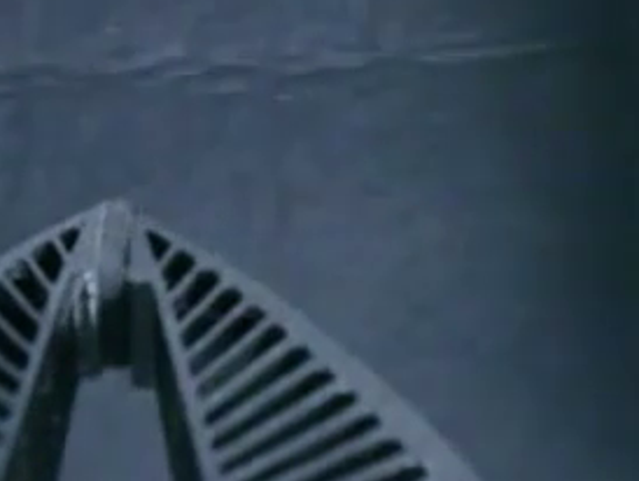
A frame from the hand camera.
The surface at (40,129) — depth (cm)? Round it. around 30 cm
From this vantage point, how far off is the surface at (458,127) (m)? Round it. around 0.29 m
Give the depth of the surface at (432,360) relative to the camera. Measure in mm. around 284 mm
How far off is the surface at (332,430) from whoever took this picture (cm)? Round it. around 10 cm
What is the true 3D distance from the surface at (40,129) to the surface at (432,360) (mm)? around 127 mm
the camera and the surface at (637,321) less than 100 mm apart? no
